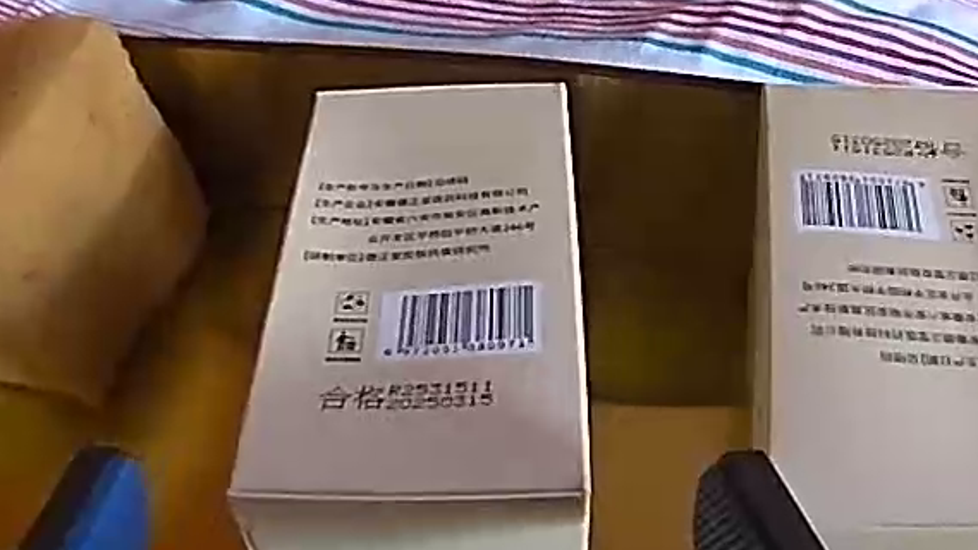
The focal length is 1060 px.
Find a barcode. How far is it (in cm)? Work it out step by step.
Position in the image: (437, 322)
Edges: (382, 323), (537, 316)
Span in the image = √((537 − 382)² + (323 − 316)²) = 155 px
Physical span ≈ 2.3 cm
Depth = focal length × physical span ÷ span in the image = 1060 × 2.3 ÷ 155 = 15.7 cm
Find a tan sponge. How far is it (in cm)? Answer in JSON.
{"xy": [7, 212], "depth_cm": 19.3}
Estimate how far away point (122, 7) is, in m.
0.32
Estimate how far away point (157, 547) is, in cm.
20.4
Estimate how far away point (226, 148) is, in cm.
24.8
